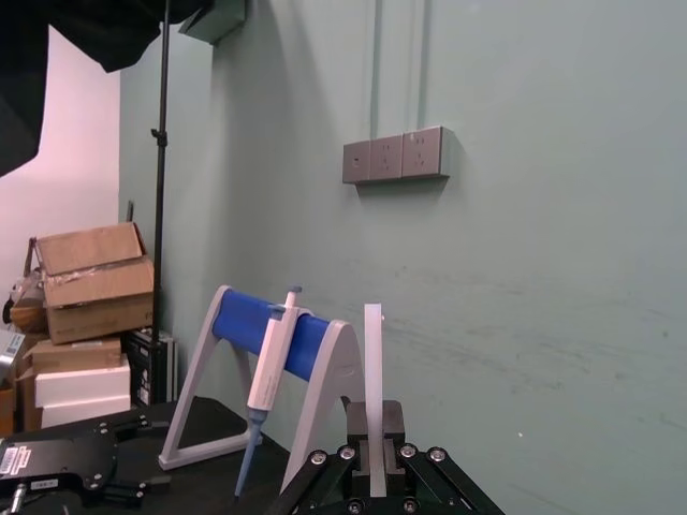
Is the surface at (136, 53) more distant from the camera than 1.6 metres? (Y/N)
N
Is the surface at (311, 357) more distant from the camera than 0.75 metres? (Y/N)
N
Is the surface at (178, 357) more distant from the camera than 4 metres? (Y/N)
N
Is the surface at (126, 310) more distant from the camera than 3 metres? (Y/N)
N
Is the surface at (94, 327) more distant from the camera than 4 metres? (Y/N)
N
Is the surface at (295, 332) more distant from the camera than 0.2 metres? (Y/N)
Y
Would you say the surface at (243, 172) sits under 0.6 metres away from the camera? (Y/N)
N
